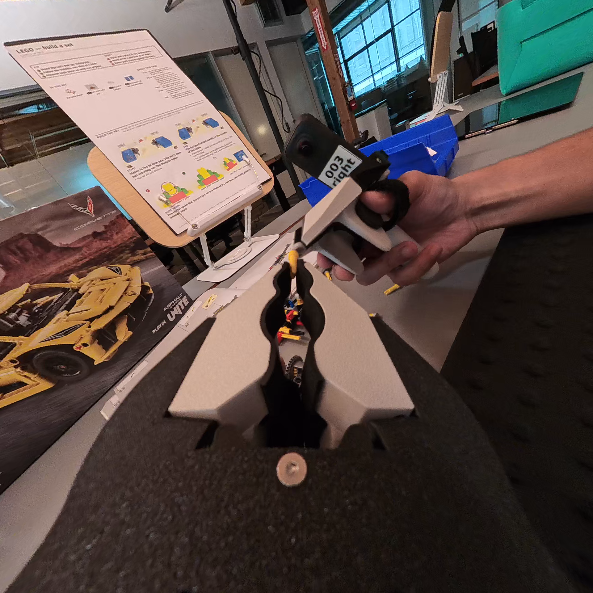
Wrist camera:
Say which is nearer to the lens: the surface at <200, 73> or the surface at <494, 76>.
The surface at <494, 76>.
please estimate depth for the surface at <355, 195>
0.17m.
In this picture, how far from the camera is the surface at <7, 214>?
2.94m.
